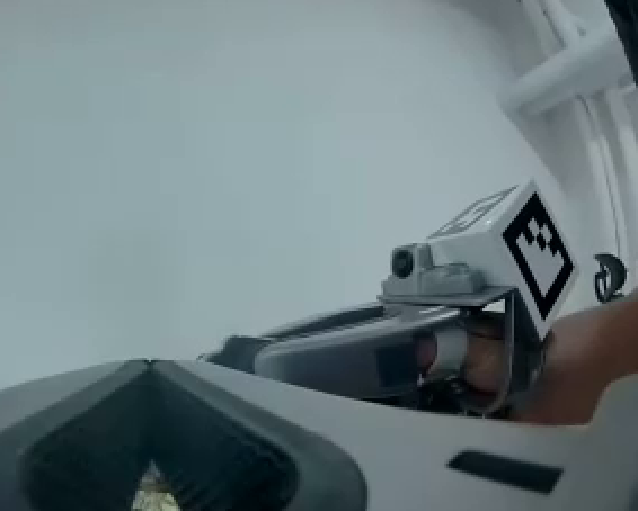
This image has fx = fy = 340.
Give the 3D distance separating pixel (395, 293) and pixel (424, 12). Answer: About 83.7 inches, straight-line.
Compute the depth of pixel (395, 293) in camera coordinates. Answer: About 9.7 inches from the camera.
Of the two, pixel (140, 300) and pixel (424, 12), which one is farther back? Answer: The more distant is pixel (424, 12).
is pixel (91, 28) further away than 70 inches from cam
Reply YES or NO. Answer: NO
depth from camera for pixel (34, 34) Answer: Approximately 29.7 inches.
